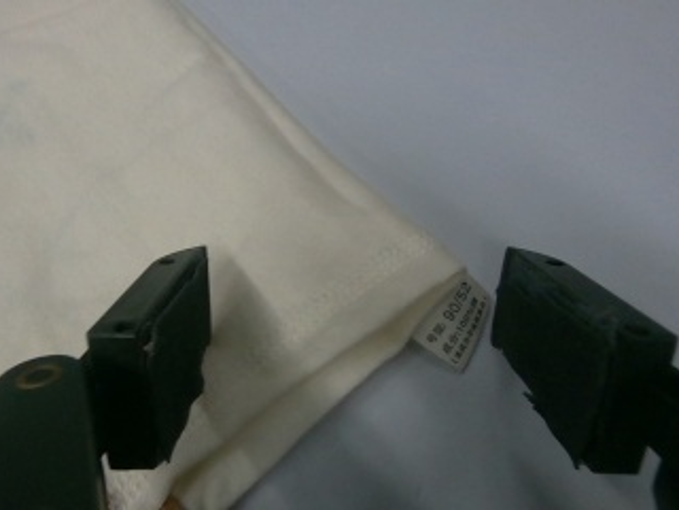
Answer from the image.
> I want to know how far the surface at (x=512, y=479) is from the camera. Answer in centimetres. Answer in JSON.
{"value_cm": 9}
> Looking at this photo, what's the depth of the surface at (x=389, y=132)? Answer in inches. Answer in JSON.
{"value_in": 5}
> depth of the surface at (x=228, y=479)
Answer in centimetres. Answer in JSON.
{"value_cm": 9}
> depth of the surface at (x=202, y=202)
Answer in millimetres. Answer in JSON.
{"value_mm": 123}
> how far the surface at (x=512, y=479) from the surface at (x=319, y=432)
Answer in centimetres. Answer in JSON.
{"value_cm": 4}
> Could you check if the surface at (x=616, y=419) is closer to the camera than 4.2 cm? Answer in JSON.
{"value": false}
